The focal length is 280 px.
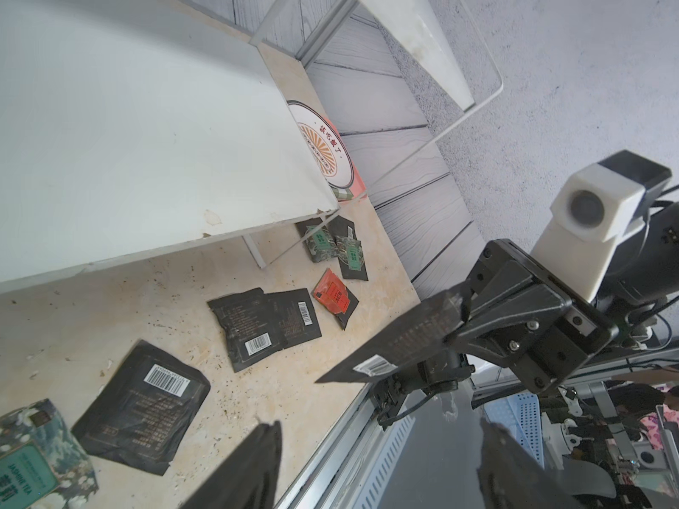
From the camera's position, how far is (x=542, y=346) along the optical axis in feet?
0.590

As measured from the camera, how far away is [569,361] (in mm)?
171

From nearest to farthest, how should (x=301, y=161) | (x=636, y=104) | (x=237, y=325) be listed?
1. (x=301, y=161)
2. (x=237, y=325)
3. (x=636, y=104)

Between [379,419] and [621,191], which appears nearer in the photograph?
[621,191]

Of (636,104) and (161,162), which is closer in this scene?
(161,162)

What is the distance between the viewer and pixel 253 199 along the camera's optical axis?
9.73 inches

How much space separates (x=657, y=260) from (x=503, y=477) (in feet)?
0.728

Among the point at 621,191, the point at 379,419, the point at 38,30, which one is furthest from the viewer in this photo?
the point at 379,419

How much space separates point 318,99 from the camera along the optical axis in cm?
78.0

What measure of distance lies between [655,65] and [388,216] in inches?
23.68

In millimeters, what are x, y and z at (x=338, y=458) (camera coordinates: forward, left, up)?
(390, 0, -269)

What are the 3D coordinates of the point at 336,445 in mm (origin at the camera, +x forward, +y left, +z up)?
(398, 3, -256)

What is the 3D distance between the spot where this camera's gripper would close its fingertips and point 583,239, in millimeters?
154

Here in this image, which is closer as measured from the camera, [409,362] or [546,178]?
[409,362]

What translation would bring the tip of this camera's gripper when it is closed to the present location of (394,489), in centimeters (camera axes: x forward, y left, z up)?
(34.6, -7.8, -30.2)

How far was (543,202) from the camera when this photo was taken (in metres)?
0.622

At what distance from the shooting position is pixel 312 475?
1.171 ft

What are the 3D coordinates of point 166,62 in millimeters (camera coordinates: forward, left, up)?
(241, 129, 135)

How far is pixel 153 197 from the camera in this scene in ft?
0.622

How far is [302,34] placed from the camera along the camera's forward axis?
0.780 metres

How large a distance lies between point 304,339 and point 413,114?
604mm

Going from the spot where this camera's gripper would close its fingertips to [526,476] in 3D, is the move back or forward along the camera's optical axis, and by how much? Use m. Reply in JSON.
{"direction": "back", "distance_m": 0.032}

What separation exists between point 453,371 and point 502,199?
17.21 inches

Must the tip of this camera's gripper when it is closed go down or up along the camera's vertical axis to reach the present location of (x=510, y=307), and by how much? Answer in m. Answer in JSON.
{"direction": "up", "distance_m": 0.025}

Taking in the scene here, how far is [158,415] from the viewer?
27.6 cm

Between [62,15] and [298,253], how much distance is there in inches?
13.57

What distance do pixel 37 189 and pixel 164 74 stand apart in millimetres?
126
